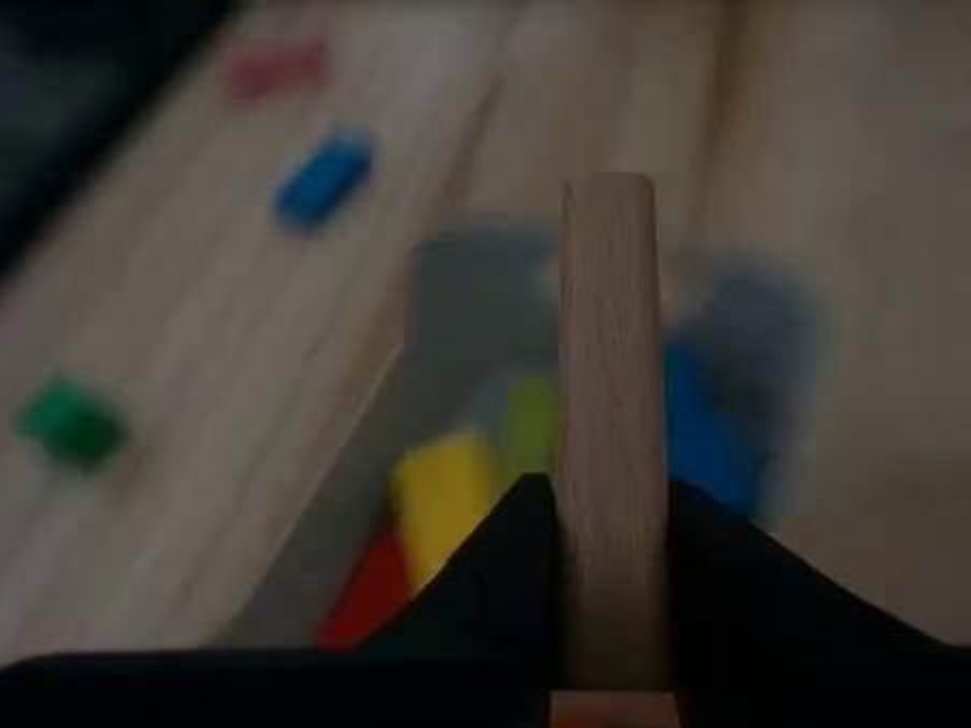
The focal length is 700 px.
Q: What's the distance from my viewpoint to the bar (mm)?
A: 95
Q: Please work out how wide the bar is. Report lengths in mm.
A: 14
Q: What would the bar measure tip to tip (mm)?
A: 73
